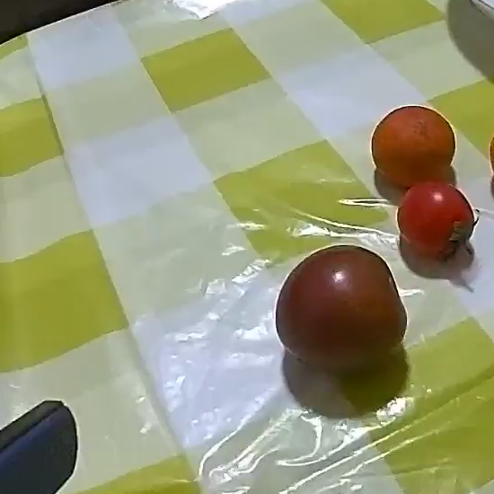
Is the dark red round fruit seen at (341,318)'s width bigger than 2 centimeters? Answer yes or no.
yes
From the camera, how far is the green-and-white checked cloth (centimeters)?
about 27.8 centimeters
Depth of the dark red round fruit seen at (341,318) from the viewer (centimeters)?
about 20.1 centimeters
